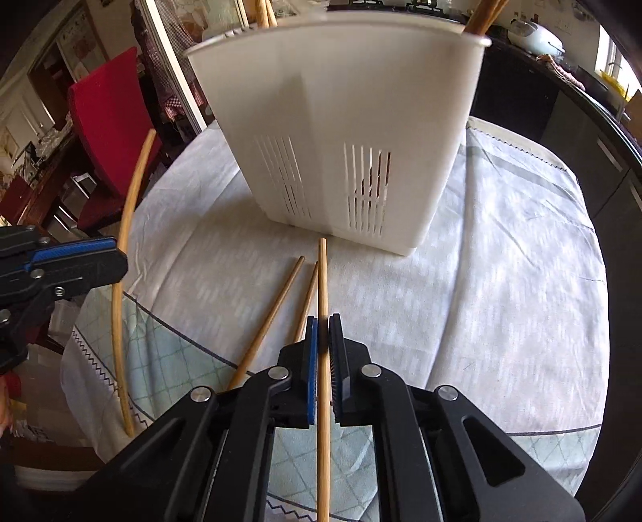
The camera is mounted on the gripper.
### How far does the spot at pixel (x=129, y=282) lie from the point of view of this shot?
around 20.4 centimeters

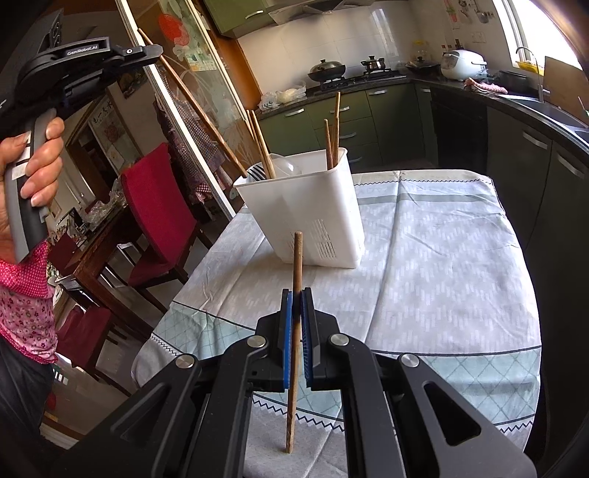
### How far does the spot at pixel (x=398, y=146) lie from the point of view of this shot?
around 161.2 centimeters

